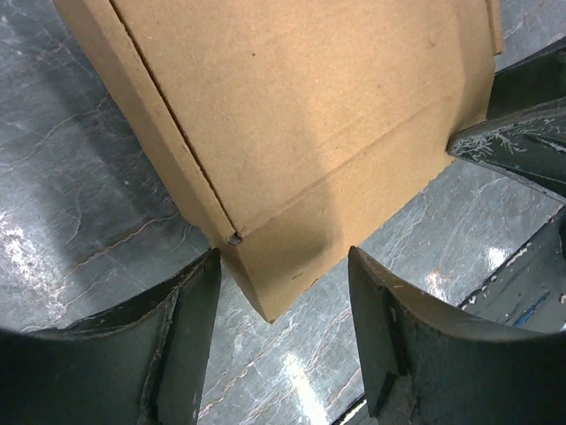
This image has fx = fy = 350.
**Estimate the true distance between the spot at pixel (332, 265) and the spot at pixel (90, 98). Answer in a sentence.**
The distance of the spot at pixel (332, 265) from the spot at pixel (90, 98) is about 4.9 inches.

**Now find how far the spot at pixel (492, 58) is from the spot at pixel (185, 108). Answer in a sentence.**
As the crow flies, the spot at pixel (185, 108) to the spot at pixel (492, 58) is 7.0 inches.

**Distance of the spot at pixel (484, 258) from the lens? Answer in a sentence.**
Relative to the camera, the spot at pixel (484, 258) sits at a depth of 11.1 inches.

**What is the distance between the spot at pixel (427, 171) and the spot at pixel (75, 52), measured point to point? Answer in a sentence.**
As the crow flies, the spot at pixel (427, 171) to the spot at pixel (75, 52) is 6.7 inches.

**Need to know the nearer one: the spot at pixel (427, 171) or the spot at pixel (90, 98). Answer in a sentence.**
From the camera's viewpoint, the closer of the spot at pixel (427, 171) and the spot at pixel (90, 98) is the spot at pixel (90, 98).

